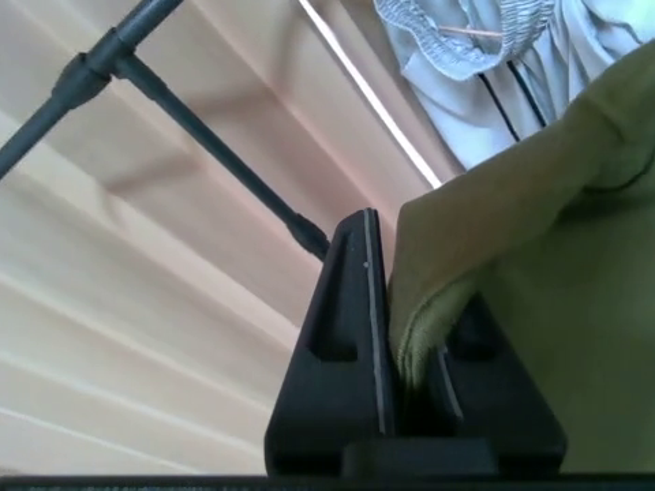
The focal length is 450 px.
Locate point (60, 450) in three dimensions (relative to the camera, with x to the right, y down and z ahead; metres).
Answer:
(-0.645, 0.499, 1.106)

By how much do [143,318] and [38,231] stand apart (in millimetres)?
248

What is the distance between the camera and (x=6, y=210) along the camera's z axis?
0.695 metres

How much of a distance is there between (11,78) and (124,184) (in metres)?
0.181

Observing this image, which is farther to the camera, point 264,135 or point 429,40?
point 264,135

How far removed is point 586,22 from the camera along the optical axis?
281mm

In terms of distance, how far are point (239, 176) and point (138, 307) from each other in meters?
0.482

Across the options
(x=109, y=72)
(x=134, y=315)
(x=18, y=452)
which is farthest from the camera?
(x=18, y=452)

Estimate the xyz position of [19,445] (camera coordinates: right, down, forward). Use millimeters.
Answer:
(-712, 465, 1064)

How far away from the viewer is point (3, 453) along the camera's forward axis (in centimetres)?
106.6

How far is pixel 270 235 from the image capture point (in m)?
0.836

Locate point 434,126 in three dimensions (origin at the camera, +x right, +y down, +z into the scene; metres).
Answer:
(0.165, -0.183, 0.671)

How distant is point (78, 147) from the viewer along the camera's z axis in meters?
0.620

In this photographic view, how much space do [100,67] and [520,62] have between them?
0.376m

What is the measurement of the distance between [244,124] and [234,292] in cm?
34.2

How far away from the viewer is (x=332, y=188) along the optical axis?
77.2 cm

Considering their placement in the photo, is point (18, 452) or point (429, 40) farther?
point (18, 452)

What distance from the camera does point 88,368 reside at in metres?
0.944

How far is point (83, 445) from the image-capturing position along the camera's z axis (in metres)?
1.113

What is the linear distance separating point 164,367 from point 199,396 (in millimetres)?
138

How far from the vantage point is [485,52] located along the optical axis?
1.408 feet

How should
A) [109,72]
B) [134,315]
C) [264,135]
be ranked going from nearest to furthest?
[109,72] < [264,135] < [134,315]

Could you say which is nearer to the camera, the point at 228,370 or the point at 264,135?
the point at 264,135
